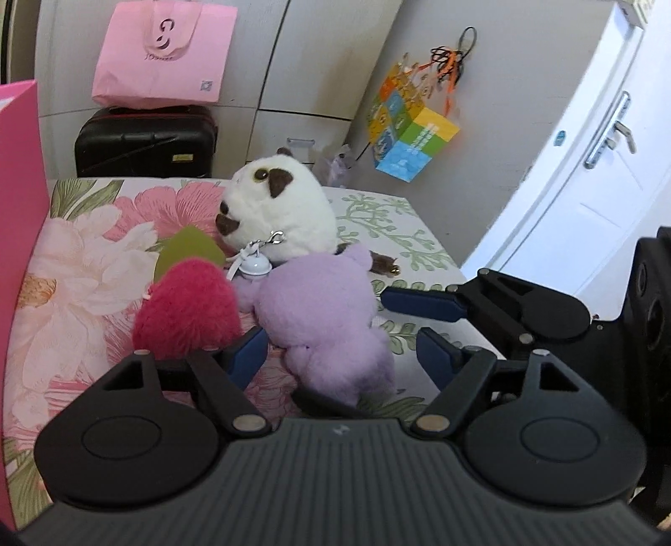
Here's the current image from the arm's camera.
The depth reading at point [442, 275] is 29.9 centimeters.
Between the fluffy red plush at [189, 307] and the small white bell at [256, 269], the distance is 6.1 centimeters.
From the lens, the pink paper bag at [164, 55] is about 50.2 centimeters away.
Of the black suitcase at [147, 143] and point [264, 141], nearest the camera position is the black suitcase at [147, 143].
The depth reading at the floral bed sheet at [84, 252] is 16.7 centimeters.
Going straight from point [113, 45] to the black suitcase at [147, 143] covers 26.9 centimeters.
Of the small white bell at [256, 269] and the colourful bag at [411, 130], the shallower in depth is the small white bell.
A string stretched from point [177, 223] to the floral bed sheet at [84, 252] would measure 7.9 centimeters.
